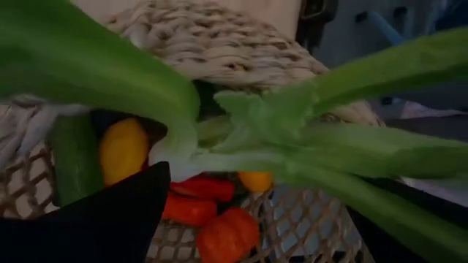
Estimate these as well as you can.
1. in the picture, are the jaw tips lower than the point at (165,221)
No.
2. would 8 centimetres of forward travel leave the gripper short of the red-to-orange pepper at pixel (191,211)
yes
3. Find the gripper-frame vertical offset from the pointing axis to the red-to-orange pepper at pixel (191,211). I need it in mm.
The up/down move of the end effector in its own frame that lines it up with the red-to-orange pepper at pixel (191,211) is 147 millimetres down.
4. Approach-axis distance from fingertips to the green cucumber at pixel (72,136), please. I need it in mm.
Close to 99 millimetres.
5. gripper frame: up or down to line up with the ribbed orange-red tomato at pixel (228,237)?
In the gripper frame, the vertical direction toward the ribbed orange-red tomato at pixel (228,237) is down.
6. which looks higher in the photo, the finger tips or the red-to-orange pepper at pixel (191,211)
The finger tips are higher in the photo.
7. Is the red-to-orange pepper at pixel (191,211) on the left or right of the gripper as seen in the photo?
My answer: left.
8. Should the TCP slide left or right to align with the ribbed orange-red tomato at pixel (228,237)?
For the ribbed orange-red tomato at pixel (228,237), it's left.
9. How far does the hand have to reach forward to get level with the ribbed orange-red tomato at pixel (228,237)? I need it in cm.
That'd be 13 centimetres.
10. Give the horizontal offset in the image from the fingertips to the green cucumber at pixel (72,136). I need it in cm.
Best guess: 16 centimetres left.
